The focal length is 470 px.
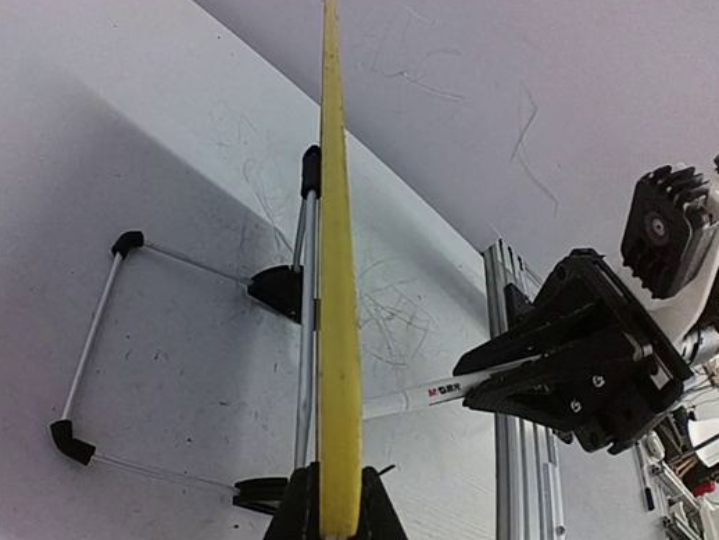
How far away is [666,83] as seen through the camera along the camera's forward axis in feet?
1.834

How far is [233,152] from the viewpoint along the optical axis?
0.435 meters

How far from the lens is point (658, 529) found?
640 millimetres

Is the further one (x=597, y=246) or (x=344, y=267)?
(x=597, y=246)

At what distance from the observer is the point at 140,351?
25.5 centimetres

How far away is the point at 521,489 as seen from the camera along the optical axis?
0.420 meters

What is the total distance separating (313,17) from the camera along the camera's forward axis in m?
0.598

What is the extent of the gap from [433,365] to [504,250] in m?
0.355

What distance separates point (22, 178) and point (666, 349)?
38.3cm

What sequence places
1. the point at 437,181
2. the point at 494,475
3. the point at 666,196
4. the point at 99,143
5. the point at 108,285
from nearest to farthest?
the point at 666,196
the point at 108,285
the point at 99,143
the point at 494,475
the point at 437,181

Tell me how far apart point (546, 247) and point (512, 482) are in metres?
0.444

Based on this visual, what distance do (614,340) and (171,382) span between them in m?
0.237

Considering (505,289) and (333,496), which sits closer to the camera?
(333,496)

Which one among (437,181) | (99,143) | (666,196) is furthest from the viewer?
(437,181)

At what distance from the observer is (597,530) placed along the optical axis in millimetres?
492

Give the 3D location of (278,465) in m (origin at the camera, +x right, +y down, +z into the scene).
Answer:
(-0.049, 0.122, 0.275)

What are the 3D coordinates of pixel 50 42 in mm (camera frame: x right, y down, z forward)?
(-279, -203, 328)

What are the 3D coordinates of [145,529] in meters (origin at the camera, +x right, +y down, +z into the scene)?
(-0.105, 0.131, 0.196)

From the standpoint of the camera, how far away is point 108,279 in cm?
26.2

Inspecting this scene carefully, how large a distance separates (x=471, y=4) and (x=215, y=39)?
346 millimetres

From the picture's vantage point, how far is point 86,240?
267 mm

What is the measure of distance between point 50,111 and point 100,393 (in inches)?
8.78

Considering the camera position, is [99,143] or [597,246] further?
[597,246]
